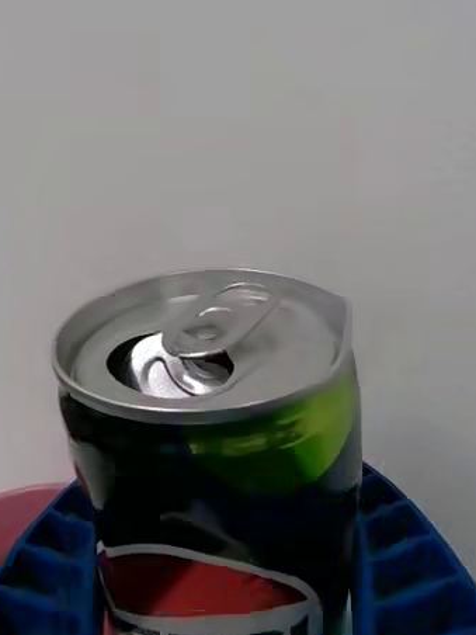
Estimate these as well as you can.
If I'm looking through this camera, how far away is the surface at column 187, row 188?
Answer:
That's 23.7cm.
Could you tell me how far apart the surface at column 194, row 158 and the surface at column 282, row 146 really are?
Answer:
Around 4.0cm.
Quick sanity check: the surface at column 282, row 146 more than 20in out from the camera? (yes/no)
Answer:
no
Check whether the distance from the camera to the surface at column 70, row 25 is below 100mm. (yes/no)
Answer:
no
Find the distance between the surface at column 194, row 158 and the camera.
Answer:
Approximately 22.9cm.
